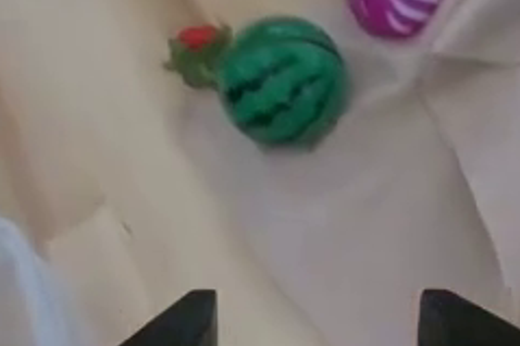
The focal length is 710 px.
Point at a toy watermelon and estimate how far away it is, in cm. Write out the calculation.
Pixel: (279, 79)
Opposite edges: (256, 22), (256, 140)
Size in pixels = 140 − 22 = 118 px
Real size ≈ 5.5 cm
Depth = focal length × real size / size in pixels = 710 × 5.5 / 118 = 33.1 cm
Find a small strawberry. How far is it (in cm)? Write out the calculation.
Pixel: (203, 40)
Opposite edges: (185, 82), (206, 25)
Size in pixels = √((206 − 185)² + (82 − 25)²) = 61 px
Real size ≈ 3.2 cm
Depth = focal length × real size / size in pixels = 710 × 3.2 / 61 = 37.2 cm
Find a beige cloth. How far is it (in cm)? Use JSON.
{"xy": [390, 214], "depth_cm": 34.3}
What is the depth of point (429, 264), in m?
0.330
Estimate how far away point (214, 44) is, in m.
0.372
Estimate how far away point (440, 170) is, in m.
0.344
